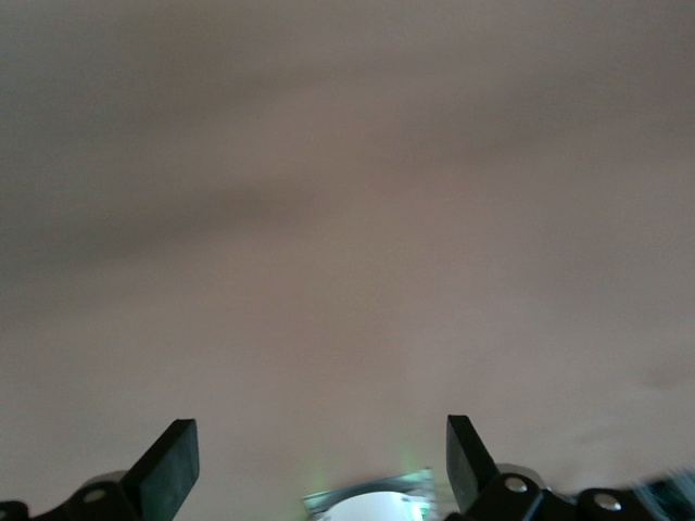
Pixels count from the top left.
| lens-to-surface at 428,334 distance | 43.7 cm |
| the surface at 13,353 camera range | 36.7 cm |
| the surface at 659,128 to the surface at 522,332 straight line | 22.9 cm |
| sensor-to-surface at 522,332 distance | 45.8 cm |
| the surface at 659,128 depth (from camera) | 33.2 cm |
| the surface at 627,407 observed depth | 59.4 cm |
